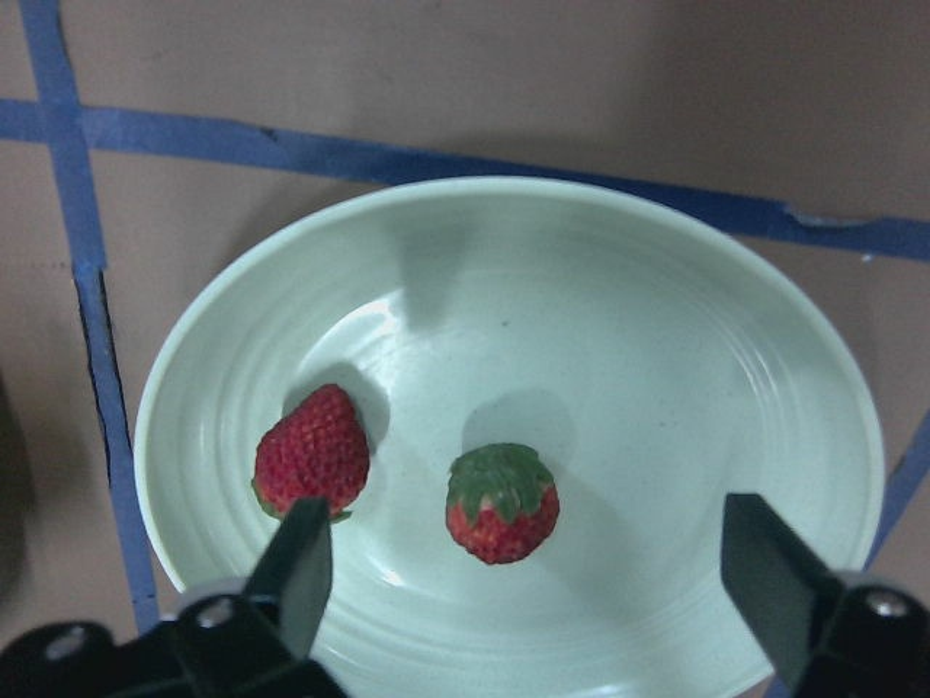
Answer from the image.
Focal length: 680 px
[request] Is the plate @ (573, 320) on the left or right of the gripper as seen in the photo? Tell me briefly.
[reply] Confirmed: right.
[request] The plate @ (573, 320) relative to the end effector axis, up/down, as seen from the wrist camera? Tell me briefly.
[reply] A correction of 4.2 cm up.
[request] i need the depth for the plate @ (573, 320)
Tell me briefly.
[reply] The camera is 17.1 cm from the plate @ (573, 320).
